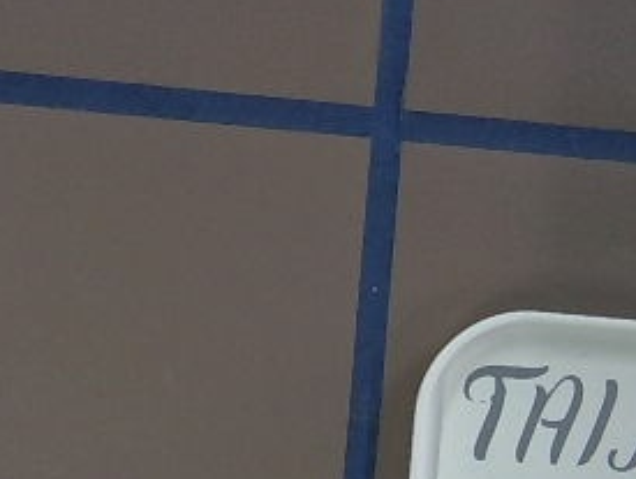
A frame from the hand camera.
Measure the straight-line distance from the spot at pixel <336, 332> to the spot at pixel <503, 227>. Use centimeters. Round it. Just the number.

6

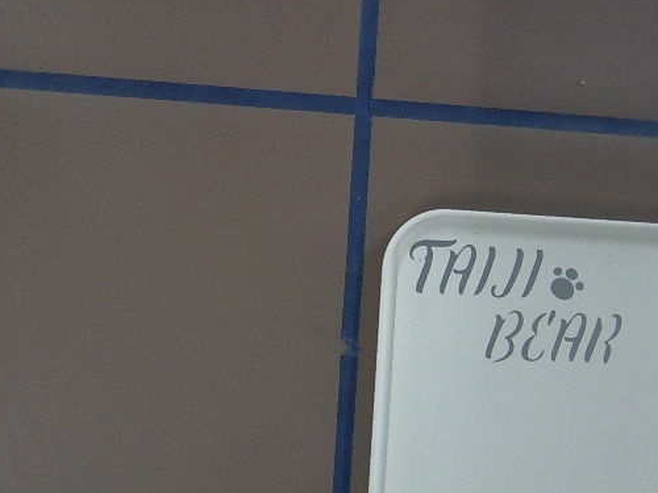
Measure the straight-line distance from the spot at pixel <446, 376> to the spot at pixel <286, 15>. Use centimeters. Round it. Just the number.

22

